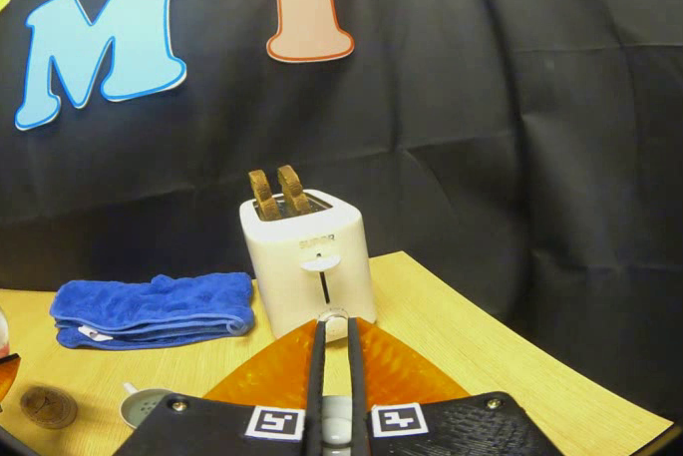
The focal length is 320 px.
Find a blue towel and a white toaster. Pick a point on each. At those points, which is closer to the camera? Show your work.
Blue towel: at (169, 312), depth: about 35.1 cm
White toaster: at (306, 247), depth: about 29.3 cm
Depths: 29.3 < 35.1
Closer to the camera: white toaster
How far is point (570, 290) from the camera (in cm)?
36.2
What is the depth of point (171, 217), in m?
0.464
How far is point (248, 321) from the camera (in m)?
0.354
